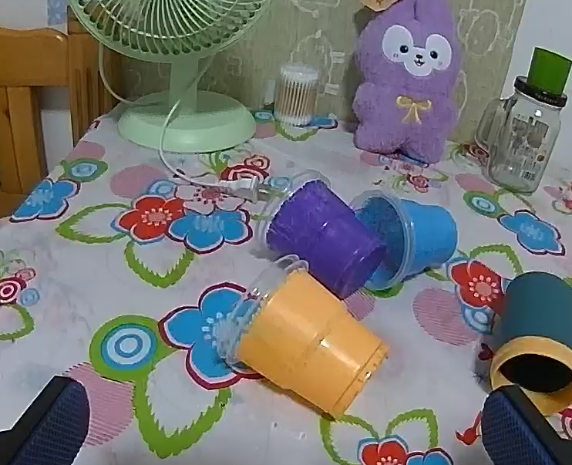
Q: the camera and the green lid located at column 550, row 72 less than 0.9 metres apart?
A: Yes.
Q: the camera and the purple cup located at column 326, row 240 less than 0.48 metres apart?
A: Yes.
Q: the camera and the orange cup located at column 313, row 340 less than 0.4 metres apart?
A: Yes.
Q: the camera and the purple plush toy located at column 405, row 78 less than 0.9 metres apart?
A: Yes.
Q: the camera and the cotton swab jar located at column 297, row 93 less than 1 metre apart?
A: Yes.
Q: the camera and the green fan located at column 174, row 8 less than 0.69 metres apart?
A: Yes.
